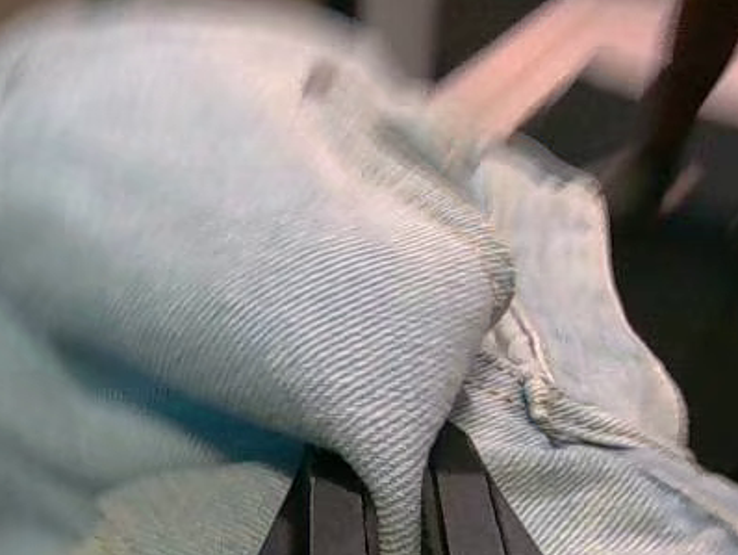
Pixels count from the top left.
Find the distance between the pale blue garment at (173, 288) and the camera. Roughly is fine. around 10 centimeters
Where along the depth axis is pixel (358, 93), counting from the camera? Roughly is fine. around 15 centimeters
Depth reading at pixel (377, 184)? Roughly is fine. around 12 centimeters
